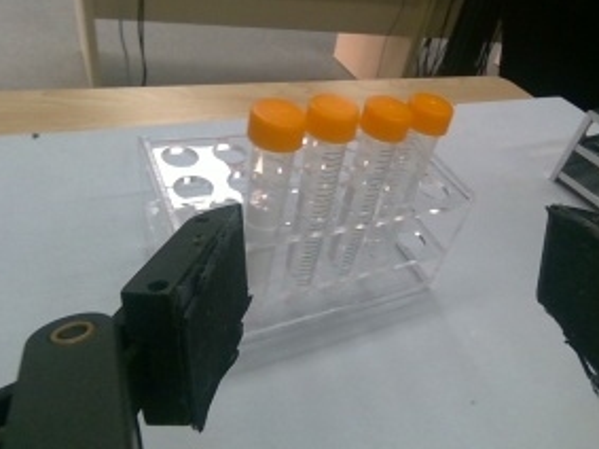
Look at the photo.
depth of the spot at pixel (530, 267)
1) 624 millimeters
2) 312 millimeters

2

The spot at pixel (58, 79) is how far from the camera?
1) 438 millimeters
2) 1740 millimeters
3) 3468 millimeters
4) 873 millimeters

2

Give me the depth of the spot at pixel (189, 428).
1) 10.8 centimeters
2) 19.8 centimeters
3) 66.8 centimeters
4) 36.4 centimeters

2

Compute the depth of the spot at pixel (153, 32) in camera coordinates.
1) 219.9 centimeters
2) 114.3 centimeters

1

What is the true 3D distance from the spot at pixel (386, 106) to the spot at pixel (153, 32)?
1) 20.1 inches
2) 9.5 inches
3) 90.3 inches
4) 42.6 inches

3

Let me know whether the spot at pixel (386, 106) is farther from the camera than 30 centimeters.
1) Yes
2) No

2

